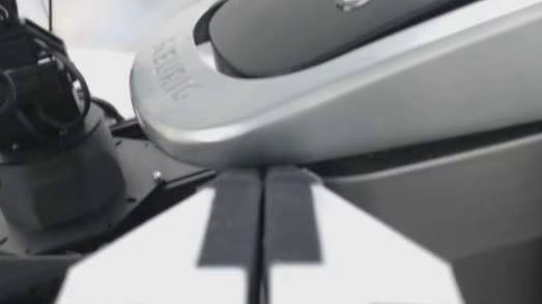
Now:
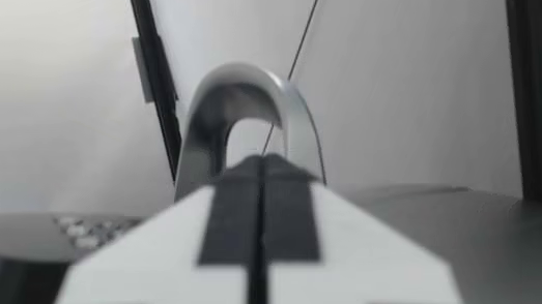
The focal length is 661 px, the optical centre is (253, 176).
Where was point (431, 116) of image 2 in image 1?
out of view
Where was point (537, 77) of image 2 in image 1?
out of view
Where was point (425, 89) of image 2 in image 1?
out of view
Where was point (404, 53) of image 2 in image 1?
out of view
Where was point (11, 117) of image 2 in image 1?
out of view
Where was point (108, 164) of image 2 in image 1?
out of view
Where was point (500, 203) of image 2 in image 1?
out of view
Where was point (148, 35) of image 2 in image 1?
out of view
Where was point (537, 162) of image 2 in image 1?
out of view
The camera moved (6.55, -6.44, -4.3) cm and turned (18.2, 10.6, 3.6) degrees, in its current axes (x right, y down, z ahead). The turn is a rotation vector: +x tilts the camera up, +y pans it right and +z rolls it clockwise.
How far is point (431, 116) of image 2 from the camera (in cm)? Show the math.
Same point in image 1: out of view, so can't triangulate
Depth by eye ≈ 44.6 cm
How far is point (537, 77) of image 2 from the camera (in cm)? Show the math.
Same point in image 1: out of view, so can't triangulate
Depth by eye ≈ 32.3 cm
